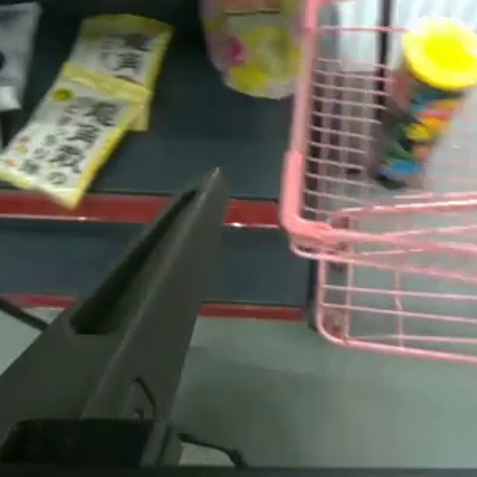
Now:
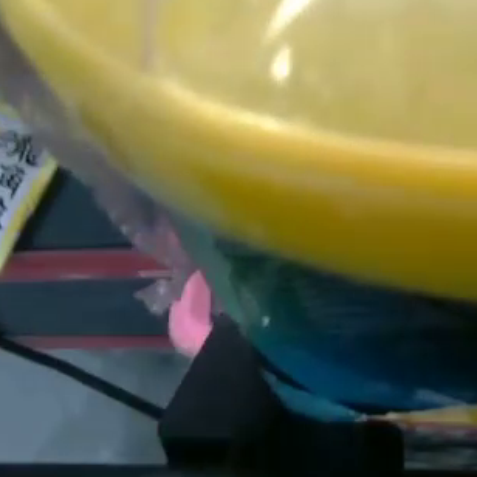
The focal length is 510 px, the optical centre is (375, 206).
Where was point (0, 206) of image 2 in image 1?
[77, 155]
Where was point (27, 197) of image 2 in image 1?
[101, 150]
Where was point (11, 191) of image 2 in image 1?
[88, 143]
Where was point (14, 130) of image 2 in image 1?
[89, 97]
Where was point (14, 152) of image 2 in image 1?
[90, 114]
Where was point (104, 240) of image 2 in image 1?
[163, 190]
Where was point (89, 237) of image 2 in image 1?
[149, 187]
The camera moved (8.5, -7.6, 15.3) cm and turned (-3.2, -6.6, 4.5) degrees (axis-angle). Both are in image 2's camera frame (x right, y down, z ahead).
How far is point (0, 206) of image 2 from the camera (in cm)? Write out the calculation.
In image 1: (77, 155)
Lens distortion: small
Without the rotation = (77, 155) rotated by (3.2, 6.6, -4.5) degrees = (146, 150)
Parallax in x = 146 - 0 = 146 px
Pixels from centre = 146 - 375 = -229 px
Depth = (focal length * move right - pixels from centre * move ahead) / parallax = (510 * 8.5 - (-229) * 15.3) / 146 = (4335 - (-3503.7)) / 146 = 7838.7 / 146 = 53.7 cm
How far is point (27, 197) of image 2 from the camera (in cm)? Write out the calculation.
In image 1: (101, 150)
Lens distortion: small
Without the rotation = (101, 150) rotated by (3.2, 6.6, -4.5) degrees = (167, 143)
Parallax in x = 167 - 27 = 140 px
Pixels from centre = 167 - 375 = -208 px
Depth = (focal length * move right - pixels from centre * move ahead) / parallax = (510 * 8.5 - (-208) * 15.3) / 140 = (4335 - (-3182.4)) / 140 = 7517.4 / 140 = 53.7 cm
